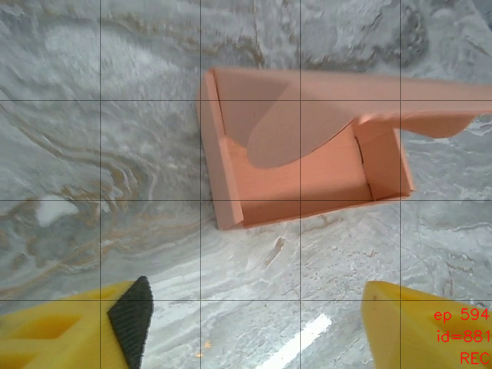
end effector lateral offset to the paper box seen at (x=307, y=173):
right by 4.5 centimetres
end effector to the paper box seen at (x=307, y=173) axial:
16.3 centimetres
